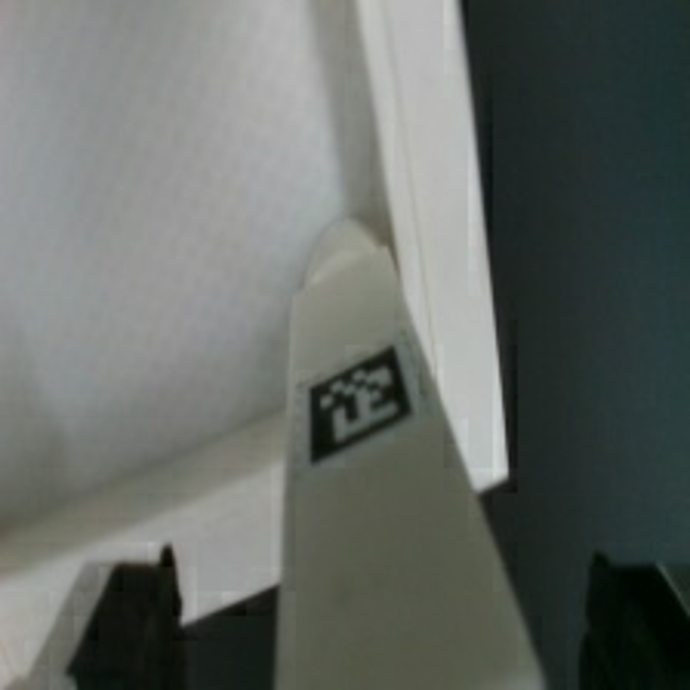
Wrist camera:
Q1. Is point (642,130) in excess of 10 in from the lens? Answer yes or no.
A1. no

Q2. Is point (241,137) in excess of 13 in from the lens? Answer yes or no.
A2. no

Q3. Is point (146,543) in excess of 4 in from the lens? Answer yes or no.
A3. yes

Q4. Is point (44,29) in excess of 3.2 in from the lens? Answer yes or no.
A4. yes

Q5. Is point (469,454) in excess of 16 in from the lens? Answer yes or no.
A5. no

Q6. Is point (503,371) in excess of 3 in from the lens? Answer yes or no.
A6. yes

